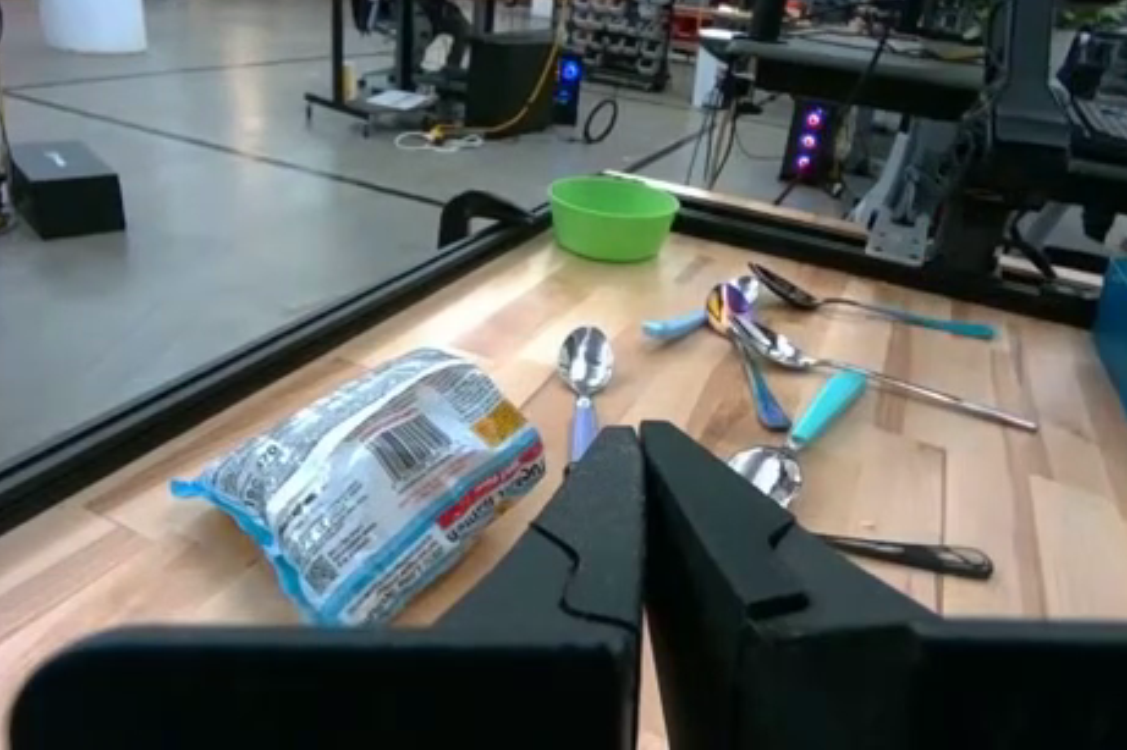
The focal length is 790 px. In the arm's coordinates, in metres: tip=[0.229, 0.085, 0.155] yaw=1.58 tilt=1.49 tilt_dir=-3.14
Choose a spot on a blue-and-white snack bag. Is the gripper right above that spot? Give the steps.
Blue-and-white snack bag: at (377, 477)
Going straight down, the gripper lands: below the image
Error right in the image ≈ -0.072 m
Error up in the image ≈ 0.158 m
Image right, in the arm's axes = (cos(yaw), sin(yaw)) = (cos(1.58), sin(1.58)) = (-0.009, 1.000)
Image up, in the arm's axes = (-sin(yaw), cos(yaw)) = (-1.000, -0.009)
Move = error right × image right + error up × image up = -0.072 × (-0.009, 1.000) + 0.158 × (-1.000, -0.009) = (-0.157, -0.073) m
New position = tip + move = (0.229, 0.085) + (-0.157, -0.073) = (0.072, 0.012) m
Length of the move = √((-0.157)² + (-0.073)²) = 0.173 m
Lined up (within 0.02 m)? 0.173 ≥ 0.02, so no
